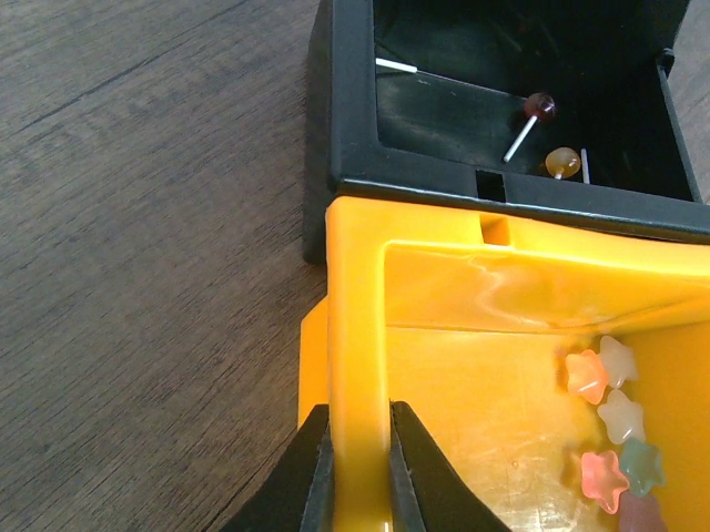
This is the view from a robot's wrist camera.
camera distance: the spot at pixel column 110, row 459 less than the spot at pixel column 445, row 387? Write 1 for yes and 0 for no. 1
Distance, the spot at pixel column 556, row 64 to the spot at pixel column 445, row 387 (millimeters)? 161 mm
Work out how far the spot at pixel column 556, row 64 is from the camera's viewpoint. (in millimeters) 205 mm
Let me know the depth of the spot at pixel column 373, row 481. (in millimeters) 75 mm
Depth of the spot at pixel column 666, row 357 from the viewer (millimeters)? 170 mm
